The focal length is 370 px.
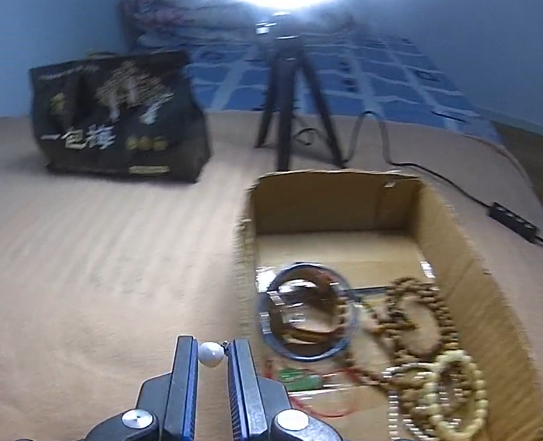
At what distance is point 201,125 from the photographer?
1.409 ft

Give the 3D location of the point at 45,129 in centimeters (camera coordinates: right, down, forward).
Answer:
(-29.3, -12.8, 42.2)

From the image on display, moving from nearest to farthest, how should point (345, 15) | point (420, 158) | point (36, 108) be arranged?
1. point (36, 108)
2. point (420, 158)
3. point (345, 15)

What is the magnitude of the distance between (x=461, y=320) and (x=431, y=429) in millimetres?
94

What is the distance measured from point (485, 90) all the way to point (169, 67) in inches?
64.98

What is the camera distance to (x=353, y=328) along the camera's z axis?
0.817ft

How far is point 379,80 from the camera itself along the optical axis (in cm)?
82.7

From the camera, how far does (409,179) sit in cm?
33.3

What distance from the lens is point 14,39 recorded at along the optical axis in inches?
24.27

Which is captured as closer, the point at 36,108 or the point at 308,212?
the point at 308,212

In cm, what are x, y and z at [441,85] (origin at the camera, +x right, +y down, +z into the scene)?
(44.8, -34.7, 85.3)

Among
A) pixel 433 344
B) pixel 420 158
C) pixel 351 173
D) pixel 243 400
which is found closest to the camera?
pixel 243 400

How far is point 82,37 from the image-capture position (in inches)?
33.95

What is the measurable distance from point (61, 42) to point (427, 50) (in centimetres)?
141.2

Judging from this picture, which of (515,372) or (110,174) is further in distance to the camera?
(110,174)

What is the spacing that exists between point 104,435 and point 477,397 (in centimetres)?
25.1

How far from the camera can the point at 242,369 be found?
0.318 ft

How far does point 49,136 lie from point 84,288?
9.81 inches

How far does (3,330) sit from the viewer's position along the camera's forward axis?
0.832 ft

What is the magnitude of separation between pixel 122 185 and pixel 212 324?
23.7cm

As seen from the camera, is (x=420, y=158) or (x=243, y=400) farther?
(x=420, y=158)

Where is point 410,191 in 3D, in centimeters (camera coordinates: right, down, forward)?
(13.3, -2.8, 34.0)

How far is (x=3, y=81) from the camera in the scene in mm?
617
